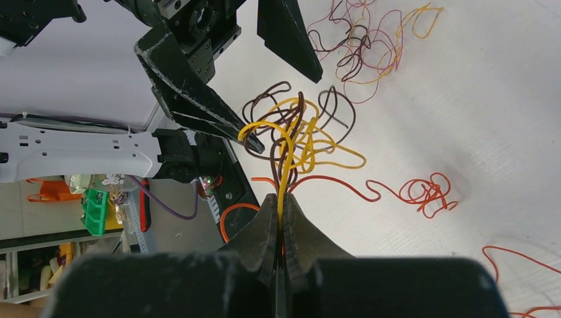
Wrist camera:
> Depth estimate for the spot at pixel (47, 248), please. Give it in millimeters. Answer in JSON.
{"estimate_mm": 2463}
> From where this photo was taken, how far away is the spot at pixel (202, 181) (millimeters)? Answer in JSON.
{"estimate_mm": 649}
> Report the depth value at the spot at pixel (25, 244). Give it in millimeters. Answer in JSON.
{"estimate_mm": 2234}
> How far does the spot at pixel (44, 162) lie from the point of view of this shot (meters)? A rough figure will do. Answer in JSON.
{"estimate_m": 0.39}
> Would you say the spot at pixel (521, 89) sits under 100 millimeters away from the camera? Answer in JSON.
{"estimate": false}
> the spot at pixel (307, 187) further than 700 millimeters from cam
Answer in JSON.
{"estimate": false}
